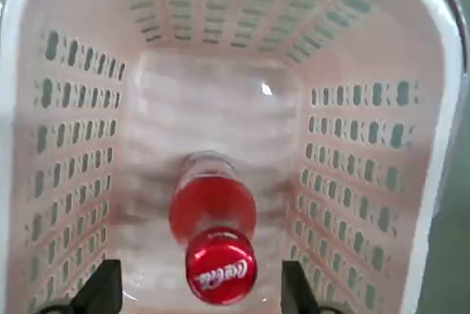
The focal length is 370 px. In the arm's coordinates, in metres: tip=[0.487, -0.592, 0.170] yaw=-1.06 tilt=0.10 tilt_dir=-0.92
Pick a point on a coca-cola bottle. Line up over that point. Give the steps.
Coca-cola bottle: at (218, 265)
Where the gripper would land: (203, 273)
Offset right in the picture ≈ 0.005 m
Offset up in the picture ≈ 0.010 m
Picture right, in the arm's axes = (cos(yaw), sin(yaw)) = (cos(-1.06), sin(-1.06)) = (0.489, -0.872)
Picture up, in the arm's axes = (-sin(yaw), cos(yaw)) = (0.872, 0.489)
Move = offset right * picture right + offset up * picture up = 0.005 * (0.489, -0.872) + 0.010 * (0.872, 0.489) = (0.011, 0.001) m
Target = tip + move = (0.487, -0.592) + (0.011, 0.001) = (0.498, -0.591) m
Distance to move = sqrt(0.011^2 + 0.001^2) = 0.011 m
Already lined up (within 0.02 m)? 0.011 < 0.02, so yes
